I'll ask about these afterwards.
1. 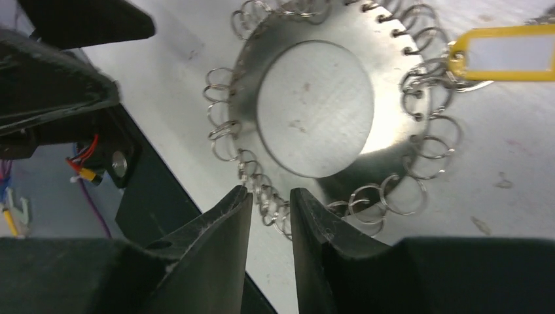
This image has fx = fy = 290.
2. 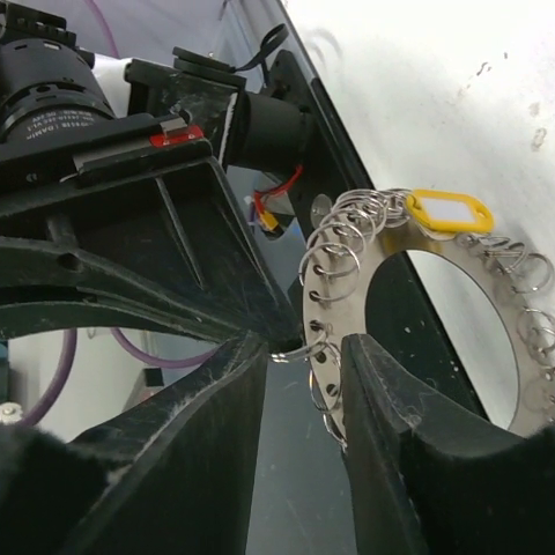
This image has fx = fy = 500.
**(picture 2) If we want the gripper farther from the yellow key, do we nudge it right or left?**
Left.

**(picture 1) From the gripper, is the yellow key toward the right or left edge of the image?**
Right.

